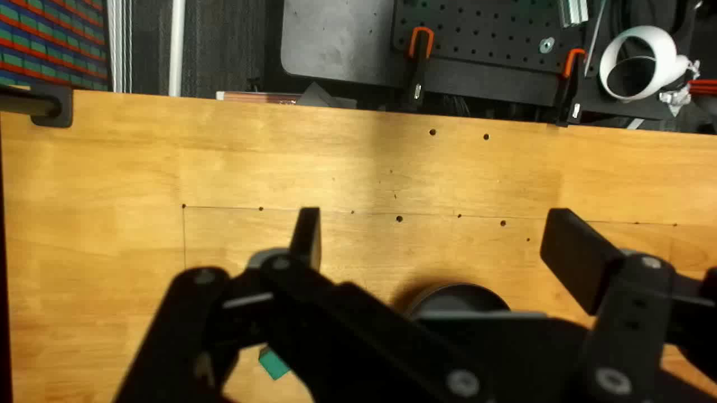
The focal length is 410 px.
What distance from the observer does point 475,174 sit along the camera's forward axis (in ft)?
2.03

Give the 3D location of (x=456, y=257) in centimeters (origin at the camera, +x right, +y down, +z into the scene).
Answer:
(14.5, 8.2, 62.2)

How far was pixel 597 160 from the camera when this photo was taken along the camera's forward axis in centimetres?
63.7

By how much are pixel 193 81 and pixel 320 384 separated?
133.1 cm

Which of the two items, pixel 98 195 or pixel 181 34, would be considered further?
pixel 181 34

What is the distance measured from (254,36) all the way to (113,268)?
925 millimetres

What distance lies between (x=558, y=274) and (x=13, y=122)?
26.45 inches

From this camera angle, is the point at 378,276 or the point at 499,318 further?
the point at 378,276

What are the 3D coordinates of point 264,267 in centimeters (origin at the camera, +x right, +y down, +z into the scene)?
(-2.6, 1.8, 11.2)

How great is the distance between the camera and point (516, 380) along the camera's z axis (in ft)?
0.25

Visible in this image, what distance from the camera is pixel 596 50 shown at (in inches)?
24.76

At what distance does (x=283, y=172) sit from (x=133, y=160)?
20.2 cm

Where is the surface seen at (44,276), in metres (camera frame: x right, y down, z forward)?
(-0.429, 0.099, 0.559)

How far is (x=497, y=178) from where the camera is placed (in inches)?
24.48

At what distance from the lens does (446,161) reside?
61.2 centimetres

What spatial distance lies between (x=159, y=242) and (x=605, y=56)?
71.1cm

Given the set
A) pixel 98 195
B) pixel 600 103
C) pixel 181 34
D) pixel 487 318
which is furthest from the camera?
pixel 181 34

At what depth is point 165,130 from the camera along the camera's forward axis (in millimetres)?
564

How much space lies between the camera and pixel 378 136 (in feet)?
1.97

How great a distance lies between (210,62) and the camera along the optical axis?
1.26 meters

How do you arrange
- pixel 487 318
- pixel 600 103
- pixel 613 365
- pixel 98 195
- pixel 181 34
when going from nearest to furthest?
1. pixel 613 365
2. pixel 487 318
3. pixel 98 195
4. pixel 600 103
5. pixel 181 34

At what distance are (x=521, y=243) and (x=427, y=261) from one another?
0.488 ft

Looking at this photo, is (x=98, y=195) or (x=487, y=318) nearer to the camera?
(x=487, y=318)
